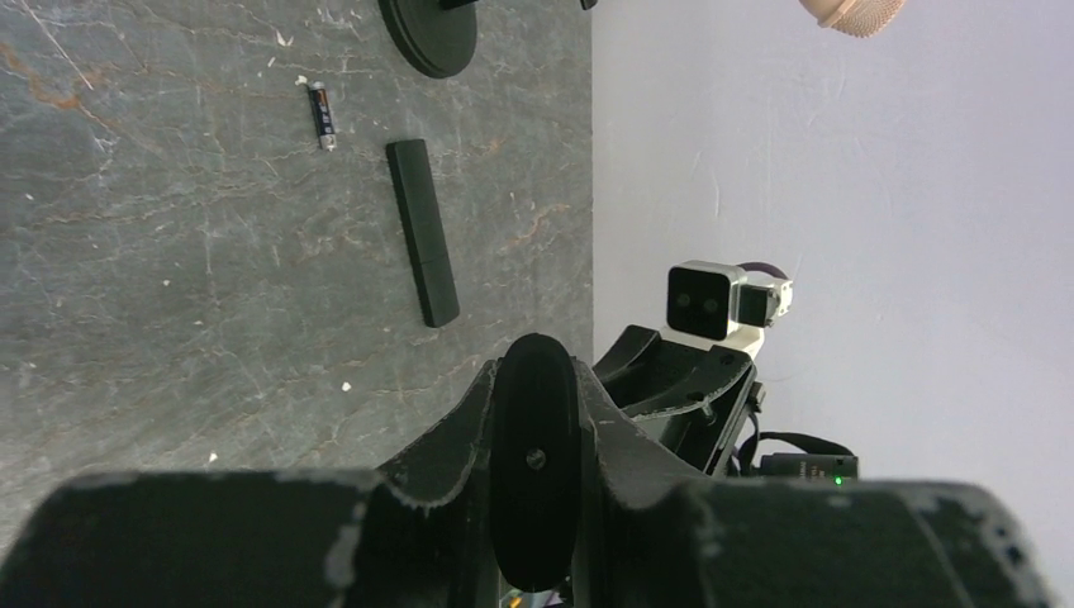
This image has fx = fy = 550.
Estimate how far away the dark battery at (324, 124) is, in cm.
34.0
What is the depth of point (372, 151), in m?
0.40
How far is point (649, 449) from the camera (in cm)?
9.1
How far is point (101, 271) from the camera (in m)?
0.25
